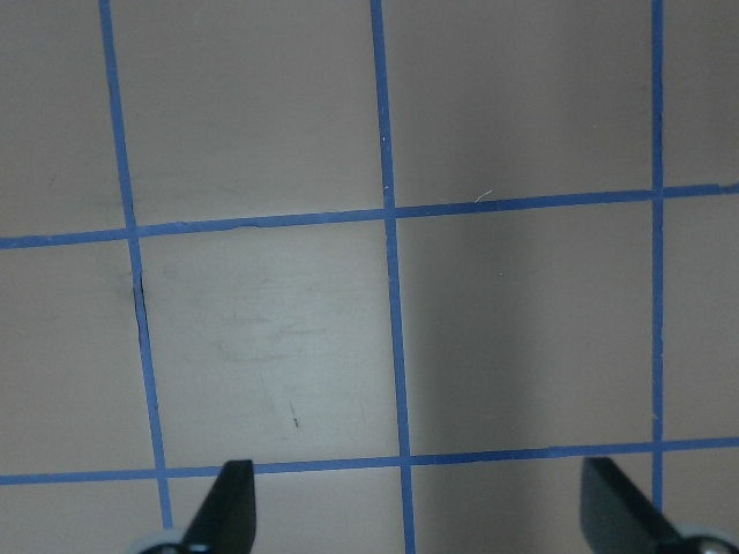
I want to know how far point (135, 200) is from the camera. A rough figure will do. Answer in a sentence.
From the viewpoint of this photo, point (135, 200) is 49 cm away.
What's the camera's distance to point (142, 403)? A rough figure will do. Answer in a sentence.
From the viewpoint of this photo, point (142, 403) is 52 cm away.
Tell me the distance between point (206, 413) and point (81, 188). A rough figure will do. Answer in a sentence.
The estimated distance from point (81, 188) to point (206, 413) is 24 cm.
Can you tell how far point (180, 269) is from the camera? A rough figure will do. Answer in a sentence.
The camera's distance to point (180, 269) comes out to 50 cm.
Kindly provide the distance between point (180, 269) and point (356, 170). A rough figure will do. Answer in a sentence.
Between point (180, 269) and point (356, 170), the distance is 19 cm.
What's the depth of point (206, 413) in this frame? A rough figure will do. Answer in a sentence.
The z-distance from the camera to point (206, 413) is 52 cm.
Taking depth into account, what's the distance between point (135, 200) and point (142, 403)? A rough figure will do. Answer in a sentence.
As the crow flies, point (135, 200) to point (142, 403) is 19 cm.
